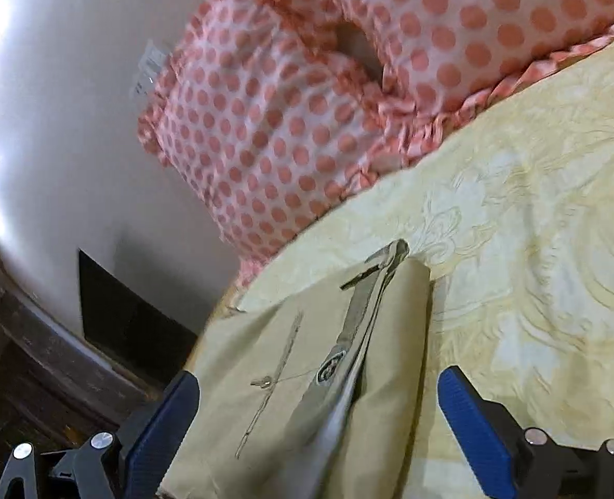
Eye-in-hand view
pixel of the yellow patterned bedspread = column 579, row 236
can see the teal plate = no
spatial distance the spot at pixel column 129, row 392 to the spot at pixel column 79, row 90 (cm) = 293
